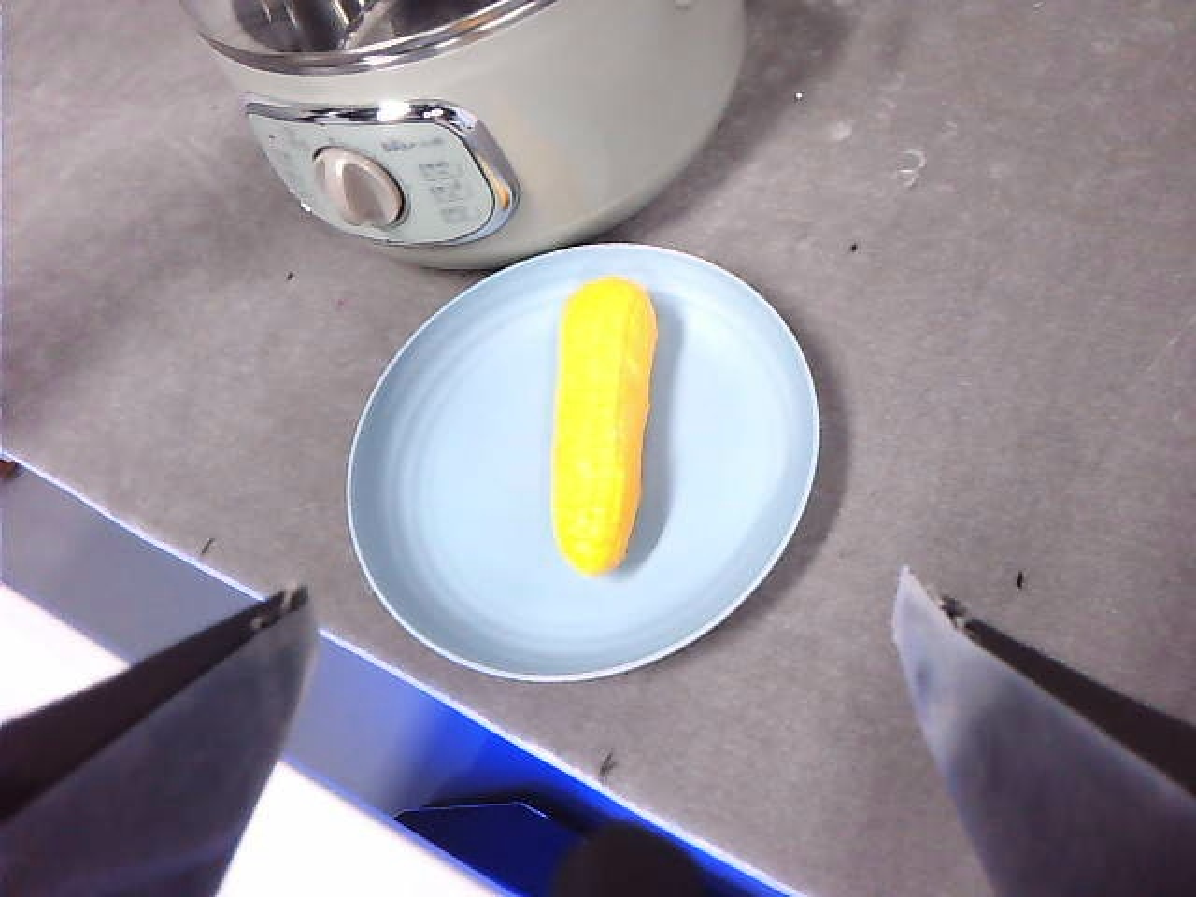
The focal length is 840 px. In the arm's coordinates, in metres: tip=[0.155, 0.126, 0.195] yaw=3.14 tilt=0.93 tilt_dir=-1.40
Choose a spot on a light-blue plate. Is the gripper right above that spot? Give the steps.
Light-blue plate: at (451, 471)
Going straight down, the gripper lands at: (726, 798)
Gap right in the image ≈ -0.115 m
Gap up in the image ≈ 0.139 m
Image right, in the arm's axes = (cos(yaw), sin(yaw)) = (cos(3.14), sin(3.14)) = (-1.000, 0.002)
Image up, in the arm's axes = (-sin(yaw), cos(yaw)) = (-0.002, -1.000)
Move = gap right * image right + gap up * image up = -0.115 * (-1.000, 0.002) + 0.139 * (-0.002, -1.000) = (0.115, -0.139) m
Target = tip + move = (0.155, 0.126) + (0.115, -0.139) = (0.270, -0.013) m
Distance to move = sqrt(0.115^2 + (-0.139)^2) = 0.180 m
Lined up (within 0.02 m)? 0.180 >= 0.02, so no
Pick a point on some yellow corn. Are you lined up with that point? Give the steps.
Yellow corn: at (608, 326)
Going straight down, the gripper lands at: (726, 798)
Gap right in the image ≈ -0.034 m
Gap up in the image ≈ 0.179 m
Image right, in the arm's axes = (cos(yaw), sin(yaw)) = (cos(3.14), sin(3.14)) = (-1.000, 0.002)
Image up, in the arm's axes = (-sin(yaw), cos(yaw)) = (-0.002, -1.000)
Move = gap right * image right + gap up * image up = -0.034 * (-1.000, 0.002) + 0.179 * (-0.002, -1.000) = (0.034, -0.179) m
Target = tip + move = (0.155, 0.126) + (0.034, -0.179) = (0.189, -0.053) m
Distance to move = sqrt(0.034^2 + (-0.179)^2) = 0.182 m
Lined up (within 0.02 m)? 0.182 >= 0.02, so no
